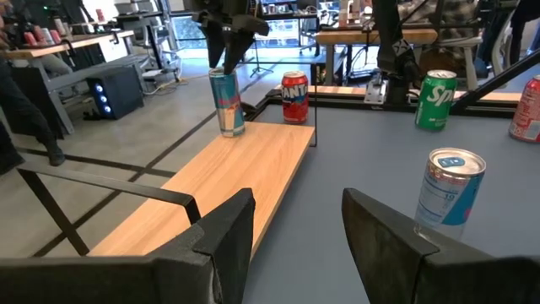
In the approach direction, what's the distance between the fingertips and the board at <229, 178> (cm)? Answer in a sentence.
Ignoring sideways offset, the board at <229, 178> is ahead of the fingertips along the approach axis by 32.3 cm.
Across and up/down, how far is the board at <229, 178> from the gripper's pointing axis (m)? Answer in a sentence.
Aligning the claw with the board at <229, 178> in the gripper's own frame takes 0.085 m to the left and 0.140 m down.
